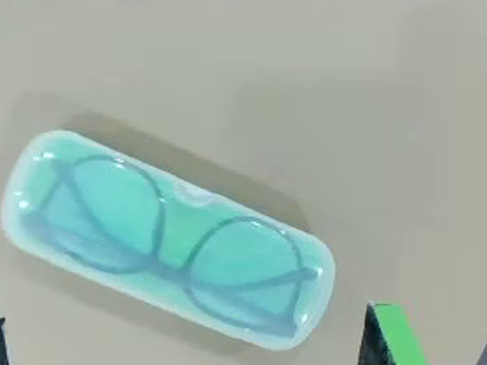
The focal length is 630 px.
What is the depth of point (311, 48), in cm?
31.5
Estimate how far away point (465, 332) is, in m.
0.335
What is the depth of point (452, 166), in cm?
32.7
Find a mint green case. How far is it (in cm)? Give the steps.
Pixel: (170, 262)
Endpoints: (11, 176), (325, 312)
Apparent span = √((325 - 11)² + (312 - 176)²) = 342 px
Actual span ≈ 16.1 cm
Depth = focal length × actual span / apparent span = 630 × 16.1 / 342 = 29.7 cm
